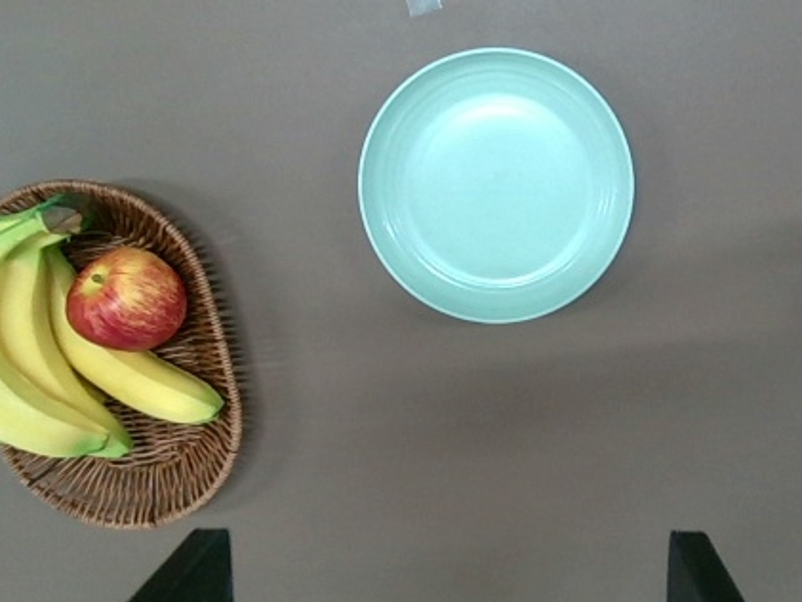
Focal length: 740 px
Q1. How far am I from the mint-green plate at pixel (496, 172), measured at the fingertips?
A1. 0.404 m

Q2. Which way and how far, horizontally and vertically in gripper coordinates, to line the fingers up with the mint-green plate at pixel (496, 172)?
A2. right by 0.007 m and up by 0.098 m

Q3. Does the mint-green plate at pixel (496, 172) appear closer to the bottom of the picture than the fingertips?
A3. no

